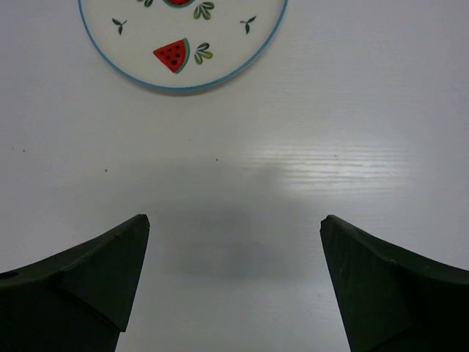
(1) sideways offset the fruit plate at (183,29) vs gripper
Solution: Maybe 0.053 metres to the left.
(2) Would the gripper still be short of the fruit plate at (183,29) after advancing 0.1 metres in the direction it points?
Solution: Yes.
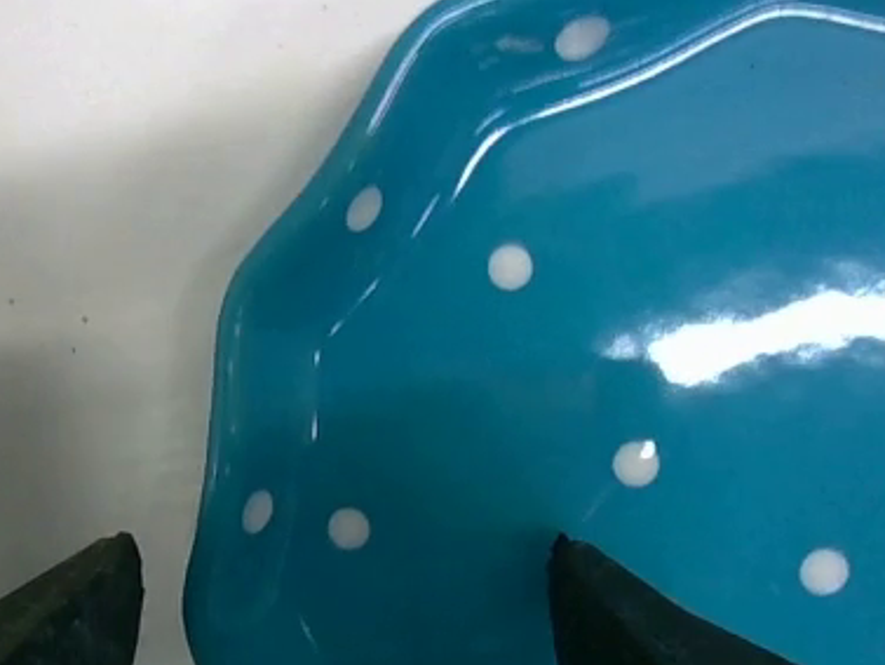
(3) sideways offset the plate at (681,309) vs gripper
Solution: Maybe 0.052 metres to the right.
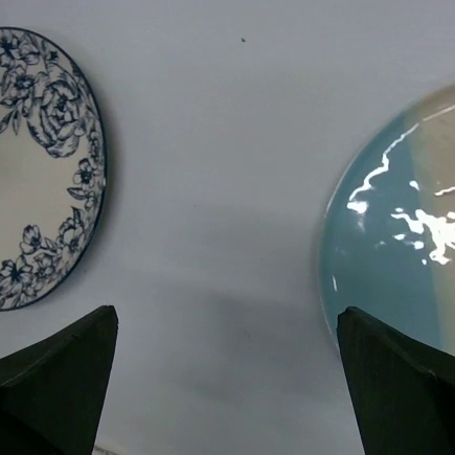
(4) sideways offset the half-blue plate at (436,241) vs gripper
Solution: Maybe 0.117 metres to the right.
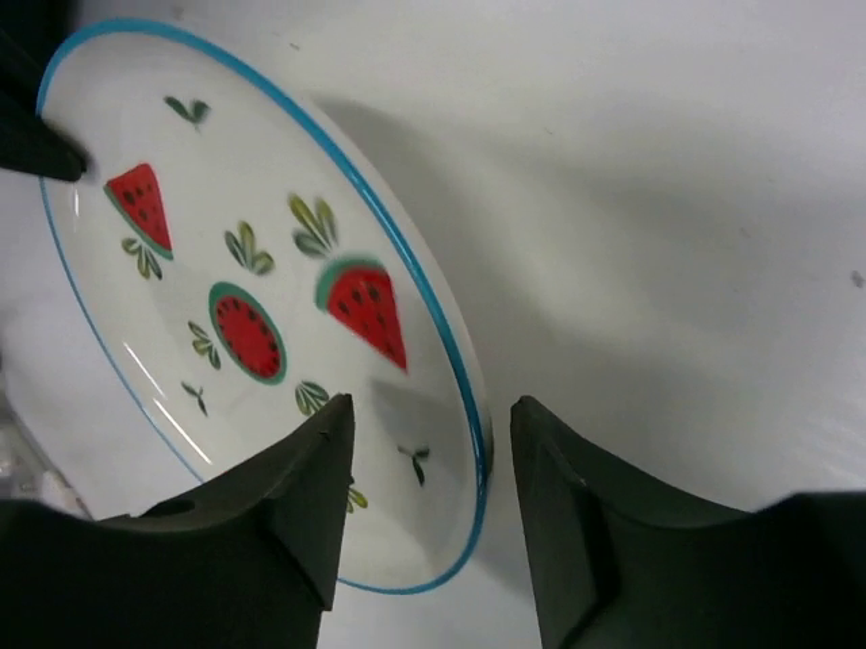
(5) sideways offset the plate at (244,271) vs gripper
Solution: Maybe 0.065 metres to the left.
